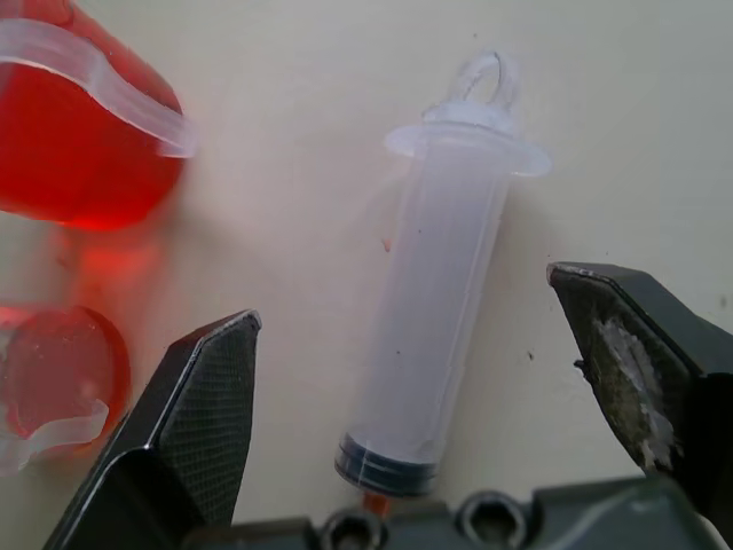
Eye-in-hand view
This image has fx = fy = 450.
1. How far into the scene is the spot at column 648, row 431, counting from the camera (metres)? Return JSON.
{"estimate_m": 0.068}
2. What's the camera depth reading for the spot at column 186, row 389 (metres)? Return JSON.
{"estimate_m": 0.068}
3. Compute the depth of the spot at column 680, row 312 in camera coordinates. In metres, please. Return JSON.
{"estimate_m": 0.068}
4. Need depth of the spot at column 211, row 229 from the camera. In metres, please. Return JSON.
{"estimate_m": 0.179}
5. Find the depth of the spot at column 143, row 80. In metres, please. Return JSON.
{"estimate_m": 0.168}
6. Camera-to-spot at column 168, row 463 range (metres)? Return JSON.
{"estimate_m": 0.061}
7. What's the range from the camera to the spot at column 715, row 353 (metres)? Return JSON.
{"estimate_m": 0.060}
